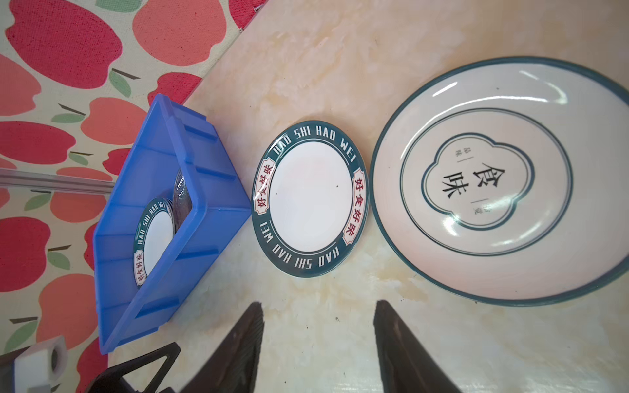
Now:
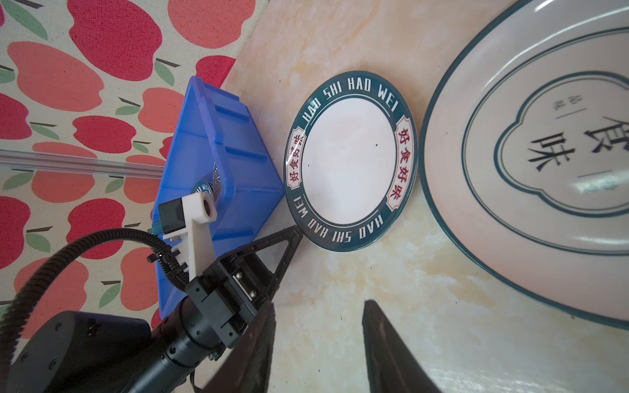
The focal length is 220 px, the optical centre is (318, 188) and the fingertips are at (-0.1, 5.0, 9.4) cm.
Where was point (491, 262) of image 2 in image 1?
[422, 267]
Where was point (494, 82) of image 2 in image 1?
[419, 134]
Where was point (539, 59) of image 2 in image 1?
[446, 120]
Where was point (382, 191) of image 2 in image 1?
[339, 227]
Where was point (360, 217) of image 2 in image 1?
[320, 247]
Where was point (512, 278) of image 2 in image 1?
[437, 278]
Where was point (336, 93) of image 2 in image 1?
[306, 135]
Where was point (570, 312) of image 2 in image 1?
[474, 299]
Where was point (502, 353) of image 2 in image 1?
[434, 337]
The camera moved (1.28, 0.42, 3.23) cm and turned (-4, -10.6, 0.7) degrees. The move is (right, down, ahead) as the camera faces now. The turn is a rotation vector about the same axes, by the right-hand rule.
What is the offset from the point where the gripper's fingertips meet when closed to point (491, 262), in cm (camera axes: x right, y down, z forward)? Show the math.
In image 1: (422, 267)
Lens distortion: small
Corrected for the turn = (422, 267) rotated by (4, 10.6, -0.7) degrees = (475, 256)
Disparity in x = 475 - 491 = -16 px
Pixels from centre = 475 - 318 = 157 px
Depth = (focal length * move right - pixels from centre * move ahead) / disparity = (220 * 1.28 - 157 * 3.23) / (-16) = (281.6 - 507.11) / (-16) = -225.51 / (-16) = 14.1 cm
Right of the camera: about 11.1 cm
Down from the camera: about 4.5 cm
Offset = (right, down, depth) - fingertips = (11.1, 4.5, 14.1) - (-0.1, 5.0, 9.4) = (11.2, -0.5, 4.7) cm
If I closed now, would that point be between the fingertips? no
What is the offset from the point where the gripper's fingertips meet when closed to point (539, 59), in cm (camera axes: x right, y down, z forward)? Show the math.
In image 1: (446, 120)
Lens distortion: small
Corrected for the turn = (446, 120) rotated by (4, 10.6, -0.7) degrees = (511, 89)
Disparity in y = 89 - 59 = 30 px
Pixels from centre = 89 - 188 = -99 px
Depth = (focal length * move down - pixels from centre * move ahead) / disparity = (220 * 0.42 - (-99) * 3.23) / 30 = (92.4 - (-319.77)) / 30 = 412.17 / 30 = 13.7 cm
Right of the camera: about 13.8 cm
Down from the camera: about -7.6 cm
Offset = (right, down, depth) - fingertips = (13.8, -7.6, 13.7) - (-0.1, 5.0, 9.4) = (13.9, -12.6, 4.3) cm
If I closed now, would that point be between the fingertips? no
